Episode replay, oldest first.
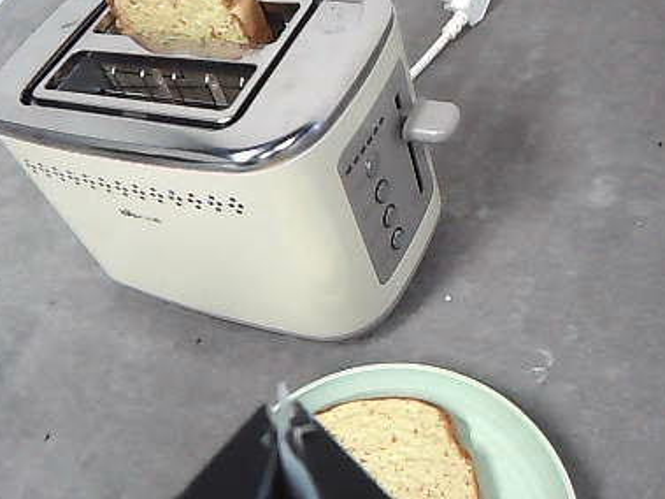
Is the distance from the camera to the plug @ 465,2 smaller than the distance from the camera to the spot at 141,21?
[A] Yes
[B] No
B
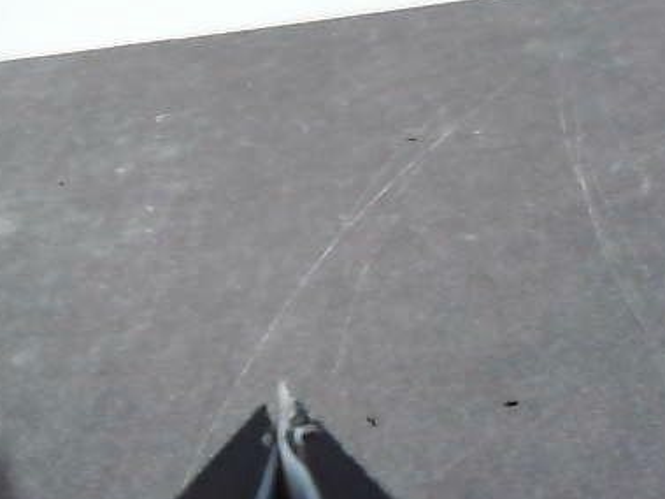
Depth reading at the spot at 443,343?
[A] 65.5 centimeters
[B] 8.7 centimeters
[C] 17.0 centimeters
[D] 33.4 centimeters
D
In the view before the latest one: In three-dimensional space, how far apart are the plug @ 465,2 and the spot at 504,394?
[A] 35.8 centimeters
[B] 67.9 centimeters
A
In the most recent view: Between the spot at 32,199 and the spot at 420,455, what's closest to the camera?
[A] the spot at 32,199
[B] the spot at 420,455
B
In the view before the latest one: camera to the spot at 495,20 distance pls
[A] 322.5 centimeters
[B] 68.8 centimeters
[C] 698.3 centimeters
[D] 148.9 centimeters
B
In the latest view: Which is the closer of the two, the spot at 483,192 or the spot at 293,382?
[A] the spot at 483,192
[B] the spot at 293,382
B
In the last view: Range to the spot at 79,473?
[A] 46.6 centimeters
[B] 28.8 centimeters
B
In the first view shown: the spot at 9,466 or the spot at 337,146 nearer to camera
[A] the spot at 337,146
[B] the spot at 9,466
A
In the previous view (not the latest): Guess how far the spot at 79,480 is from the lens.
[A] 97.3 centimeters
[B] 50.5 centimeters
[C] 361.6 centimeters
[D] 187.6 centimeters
B
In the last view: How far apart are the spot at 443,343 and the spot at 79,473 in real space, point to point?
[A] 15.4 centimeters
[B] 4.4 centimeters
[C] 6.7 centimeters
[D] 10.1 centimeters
A
